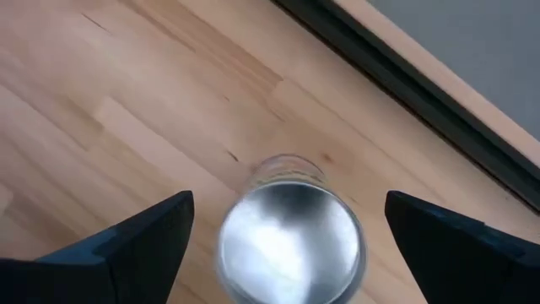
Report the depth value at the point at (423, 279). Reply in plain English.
The depth is 0.086 m.
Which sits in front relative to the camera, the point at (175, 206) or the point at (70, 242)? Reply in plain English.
Closer: the point at (175, 206)
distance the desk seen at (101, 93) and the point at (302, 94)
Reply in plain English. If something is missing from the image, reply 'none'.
About 0.168 m.
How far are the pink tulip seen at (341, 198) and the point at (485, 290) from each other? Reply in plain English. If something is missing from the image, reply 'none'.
none
